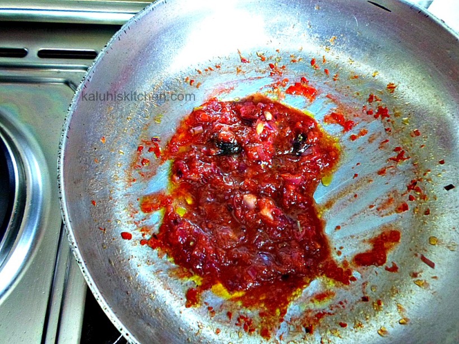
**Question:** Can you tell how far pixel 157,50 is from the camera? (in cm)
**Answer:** Roughly 34.8 centimeters.

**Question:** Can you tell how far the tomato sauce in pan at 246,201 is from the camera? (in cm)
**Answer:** Roughly 30.2 centimeters.

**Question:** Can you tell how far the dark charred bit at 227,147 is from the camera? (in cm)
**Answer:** Roughly 32.4 centimeters.

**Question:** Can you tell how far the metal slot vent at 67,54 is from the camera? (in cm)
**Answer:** Roughly 35.6 centimeters.

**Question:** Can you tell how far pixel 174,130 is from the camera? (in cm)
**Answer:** Roughly 33.4 centimeters.

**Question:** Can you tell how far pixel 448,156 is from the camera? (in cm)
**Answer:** Roughly 32.3 centimeters.

